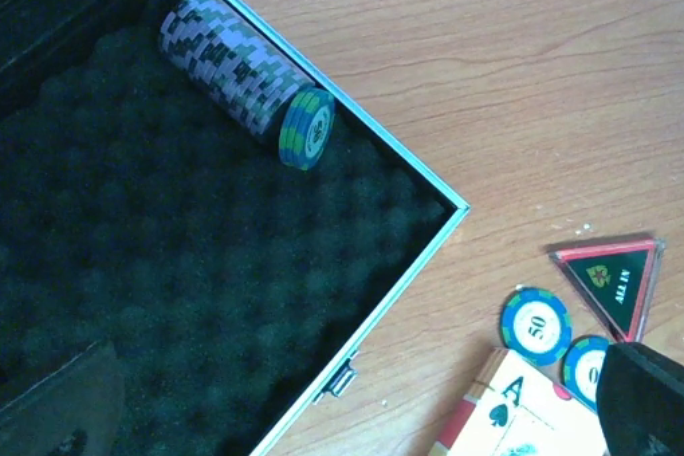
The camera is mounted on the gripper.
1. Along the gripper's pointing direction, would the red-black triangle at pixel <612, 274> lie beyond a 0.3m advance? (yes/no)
No.
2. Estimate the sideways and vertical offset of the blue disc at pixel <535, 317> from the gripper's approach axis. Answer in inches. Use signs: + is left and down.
(-3.7, 4.3)
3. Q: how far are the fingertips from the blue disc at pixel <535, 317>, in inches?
8.3
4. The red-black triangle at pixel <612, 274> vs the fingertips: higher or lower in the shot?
Higher.
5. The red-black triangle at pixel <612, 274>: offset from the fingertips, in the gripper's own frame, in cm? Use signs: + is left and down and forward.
(-14.2, 9.6, 17.3)
